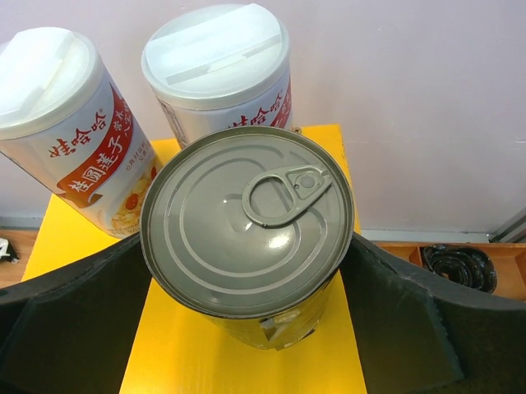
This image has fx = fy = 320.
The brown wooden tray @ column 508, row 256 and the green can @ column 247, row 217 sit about 58.5 cm from each other.
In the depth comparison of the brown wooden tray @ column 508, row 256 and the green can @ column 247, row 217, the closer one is the green can.
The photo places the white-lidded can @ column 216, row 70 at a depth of 13.0 cm.
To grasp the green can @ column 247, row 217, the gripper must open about 7.2 cm.
